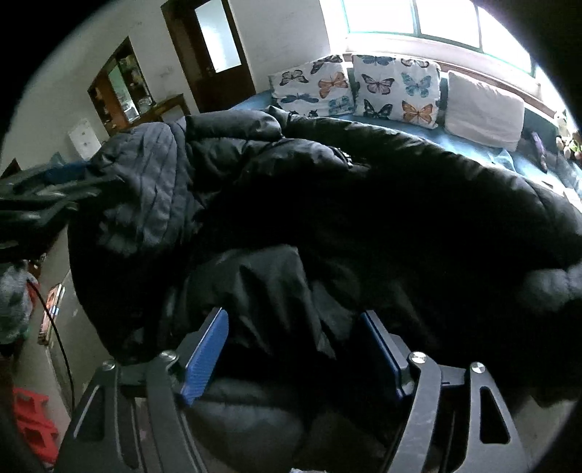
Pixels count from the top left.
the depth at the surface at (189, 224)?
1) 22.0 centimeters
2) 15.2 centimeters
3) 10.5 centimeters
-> 2) 15.2 centimeters
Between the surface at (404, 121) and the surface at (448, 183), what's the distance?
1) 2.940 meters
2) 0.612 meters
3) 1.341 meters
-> 3) 1.341 meters
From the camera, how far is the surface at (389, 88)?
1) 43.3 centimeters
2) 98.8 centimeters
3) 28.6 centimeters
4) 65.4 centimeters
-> 2) 98.8 centimeters
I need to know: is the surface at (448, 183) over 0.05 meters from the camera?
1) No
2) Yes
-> 2) Yes
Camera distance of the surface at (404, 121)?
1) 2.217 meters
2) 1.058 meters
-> 2) 1.058 meters
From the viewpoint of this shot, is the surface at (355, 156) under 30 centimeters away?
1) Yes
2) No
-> 1) Yes
